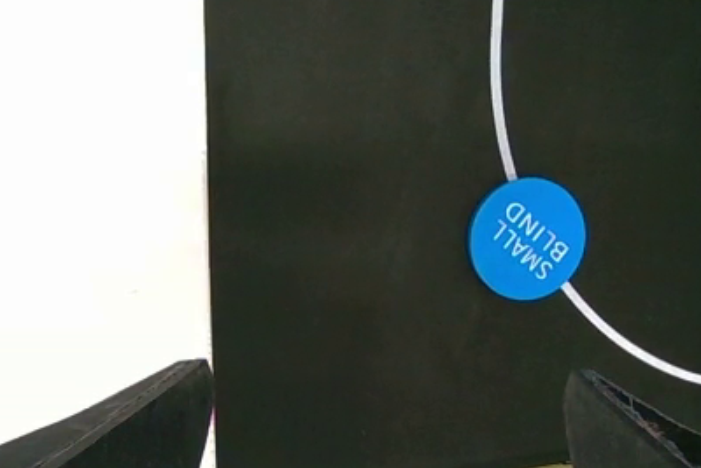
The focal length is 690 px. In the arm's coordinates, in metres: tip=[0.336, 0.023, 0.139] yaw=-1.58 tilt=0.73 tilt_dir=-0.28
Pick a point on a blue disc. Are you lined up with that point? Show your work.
Blue disc: pixel (526, 226)
Going straight down, the gripper lands at: (326, 287)
Error right in the image ≈ 0.081 m
Error up in the image ≈ 0.023 m
Image right, in the arm's axes = (cos(yaw), sin(yaw)) = (cos(-1.58), sin(-1.58)) = (-0.009, -1.000)
Image up, in the arm's axes = (-sin(yaw), cos(yaw)) = (1.000, -0.009)
Move = error right × image right + error up × image up = 0.081 × (-0.009, -1.000) + 0.023 × (1.000, -0.009) = (0.022, -0.081) m
Target = tip + move = (0.336, 0.023) + (0.022, -0.081) = (0.358, -0.058) m
Distance to move = √(0.022² + (-0.081)²) = 0.084 m
Lined up (within 0.02 m)? 0.084 ≥ 0.02, so no
